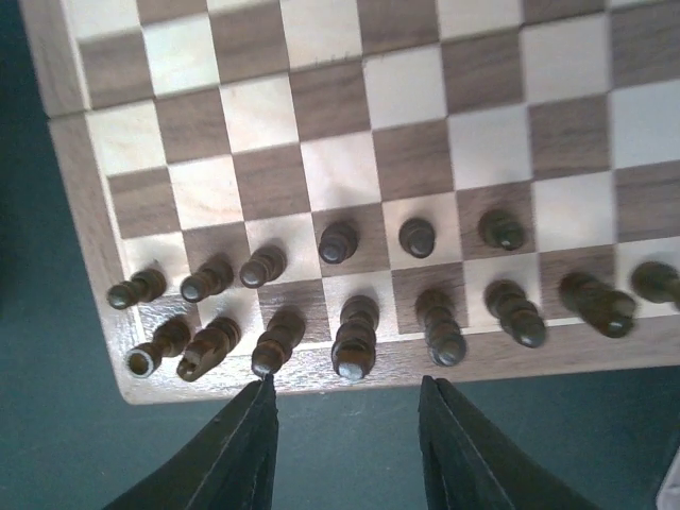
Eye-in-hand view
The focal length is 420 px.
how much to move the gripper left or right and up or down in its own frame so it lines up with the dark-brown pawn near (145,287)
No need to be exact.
9 centimeters left; 2 centimeters down
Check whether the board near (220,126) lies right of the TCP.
no
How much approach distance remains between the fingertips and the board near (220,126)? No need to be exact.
11 centimeters
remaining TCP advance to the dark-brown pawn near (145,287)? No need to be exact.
9 centimeters
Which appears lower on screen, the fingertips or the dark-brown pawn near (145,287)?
the fingertips
